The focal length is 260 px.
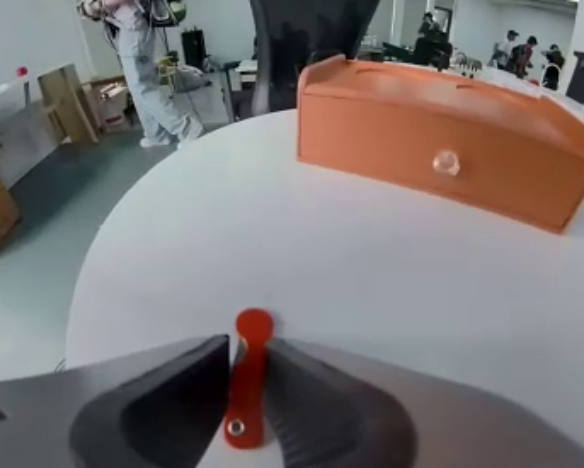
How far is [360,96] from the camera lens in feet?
0.588

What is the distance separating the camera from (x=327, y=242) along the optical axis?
168 mm

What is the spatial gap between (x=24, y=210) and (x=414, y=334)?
2.567 m

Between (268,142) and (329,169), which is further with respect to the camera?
(268,142)

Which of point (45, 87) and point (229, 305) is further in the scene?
point (45, 87)

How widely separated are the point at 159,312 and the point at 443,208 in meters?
0.210

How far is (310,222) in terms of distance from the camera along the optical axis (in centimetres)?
18.2

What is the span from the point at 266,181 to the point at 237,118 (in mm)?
1078

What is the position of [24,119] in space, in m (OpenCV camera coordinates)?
(-2.660, -1.132, 1.620)

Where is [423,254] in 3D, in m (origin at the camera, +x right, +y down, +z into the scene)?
(0.084, 0.014, 0.159)

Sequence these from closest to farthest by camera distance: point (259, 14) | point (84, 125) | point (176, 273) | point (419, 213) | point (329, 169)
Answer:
point (176, 273)
point (419, 213)
point (329, 169)
point (259, 14)
point (84, 125)

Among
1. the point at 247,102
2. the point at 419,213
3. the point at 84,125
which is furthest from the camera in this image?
the point at 84,125

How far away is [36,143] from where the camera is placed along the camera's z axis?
1862 millimetres

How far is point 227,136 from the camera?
0.291m

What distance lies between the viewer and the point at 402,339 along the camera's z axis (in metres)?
0.123

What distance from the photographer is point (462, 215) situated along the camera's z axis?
0.598 ft

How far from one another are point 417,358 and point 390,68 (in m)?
0.276

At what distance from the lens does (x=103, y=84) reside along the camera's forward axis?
8.169 ft

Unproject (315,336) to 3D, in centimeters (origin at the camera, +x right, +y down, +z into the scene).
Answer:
(1.3, 5.1, 12.6)

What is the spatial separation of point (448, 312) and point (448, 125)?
12.5 cm

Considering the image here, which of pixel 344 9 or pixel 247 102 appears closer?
pixel 344 9

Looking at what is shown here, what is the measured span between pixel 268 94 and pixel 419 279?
0.914m

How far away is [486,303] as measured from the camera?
133 millimetres
